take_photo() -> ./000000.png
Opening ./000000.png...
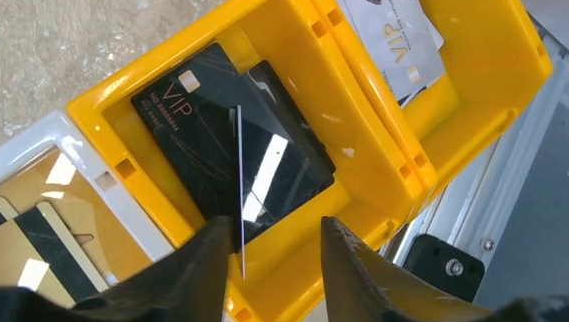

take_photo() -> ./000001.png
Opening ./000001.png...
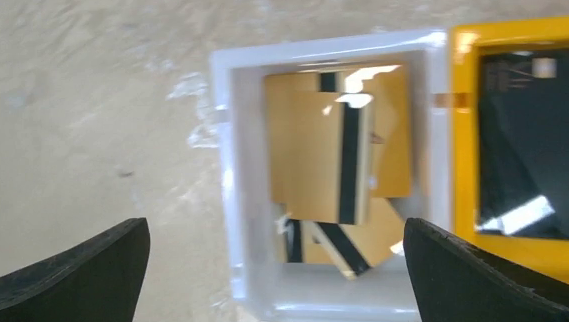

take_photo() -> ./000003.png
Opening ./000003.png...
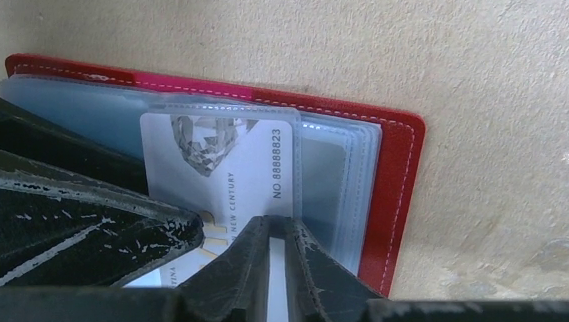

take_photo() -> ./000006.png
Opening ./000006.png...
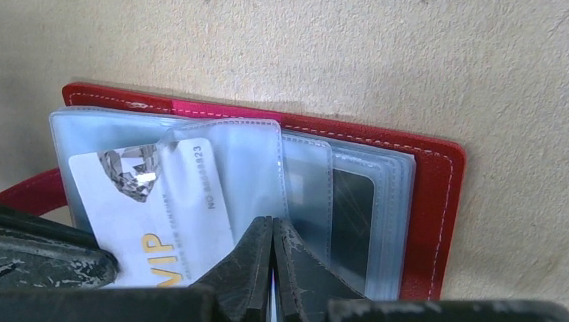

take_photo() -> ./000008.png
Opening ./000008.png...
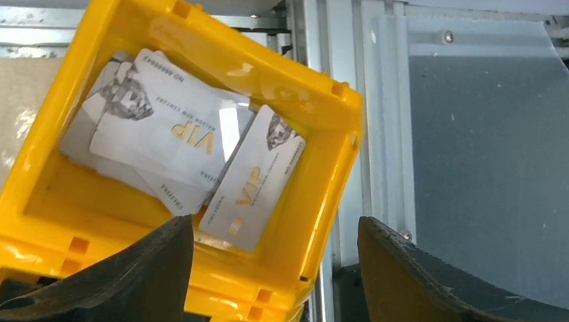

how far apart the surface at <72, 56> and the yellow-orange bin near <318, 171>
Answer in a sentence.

In the real scene, the surface at <72, 56> and the yellow-orange bin near <318, 171> are separated by 157 mm, point to point.

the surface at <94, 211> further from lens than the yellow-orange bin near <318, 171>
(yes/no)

No.

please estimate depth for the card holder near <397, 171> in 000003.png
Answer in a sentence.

Along the camera's viewing axis, the card holder near <397, 171> in 000003.png is 145 mm out.

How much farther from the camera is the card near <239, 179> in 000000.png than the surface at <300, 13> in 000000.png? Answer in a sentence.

The distance from the camera to the card near <239, 179> in 000000.png exceeds that to the surface at <300, 13> in 000000.png by 60 mm.

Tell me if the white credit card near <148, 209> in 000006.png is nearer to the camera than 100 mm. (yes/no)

No.

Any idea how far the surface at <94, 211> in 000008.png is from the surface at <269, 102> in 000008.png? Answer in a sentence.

The Euclidean distance from the surface at <94, 211> in 000008.png to the surface at <269, 102> in 000008.png measures 119 mm.

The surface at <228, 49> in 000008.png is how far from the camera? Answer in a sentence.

The depth of the surface at <228, 49> in 000008.png is 207 mm.

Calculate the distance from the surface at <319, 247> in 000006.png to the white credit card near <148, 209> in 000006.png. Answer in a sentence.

distance from the surface at <319, 247> in 000006.png to the white credit card near <148, 209> in 000006.png is roughly 65 mm

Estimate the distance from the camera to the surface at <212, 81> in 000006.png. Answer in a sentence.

The range from the camera to the surface at <212, 81> in 000006.png is 152 mm.

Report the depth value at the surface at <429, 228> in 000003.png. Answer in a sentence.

The surface at <429, 228> in 000003.png is at a depth of 152 mm.

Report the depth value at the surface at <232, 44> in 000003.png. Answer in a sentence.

The surface at <232, 44> in 000003.png has a depth from the camera of 145 mm.

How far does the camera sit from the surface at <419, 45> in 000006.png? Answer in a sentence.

The surface at <419, 45> in 000006.png is at a depth of 119 mm.

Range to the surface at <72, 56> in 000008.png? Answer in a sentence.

From the lens, the surface at <72, 56> in 000008.png is about 183 mm away.

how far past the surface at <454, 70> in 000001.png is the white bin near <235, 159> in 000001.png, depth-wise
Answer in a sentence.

The difference in camera distance, the white bin near <235, 159> in 000001.png minus the surface at <454, 70> in 000001.png, is 33 mm.

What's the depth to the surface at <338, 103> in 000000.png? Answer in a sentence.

The surface at <338, 103> in 000000.png has a depth from the camera of 232 mm.

